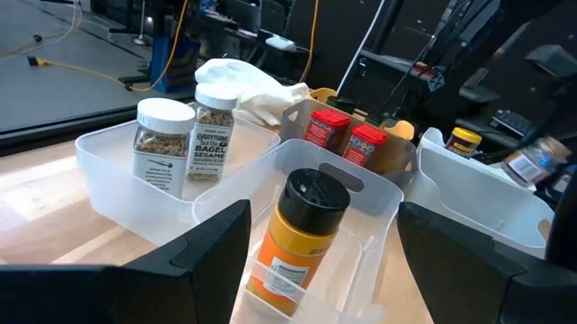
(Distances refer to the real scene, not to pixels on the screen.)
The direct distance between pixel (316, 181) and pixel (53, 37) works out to 4.275 m.
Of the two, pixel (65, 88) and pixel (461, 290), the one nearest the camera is pixel (461, 290).
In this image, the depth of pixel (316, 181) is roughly 0.200 m.
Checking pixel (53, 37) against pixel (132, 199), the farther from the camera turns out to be pixel (53, 37).
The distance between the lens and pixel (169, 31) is 2.511 m.
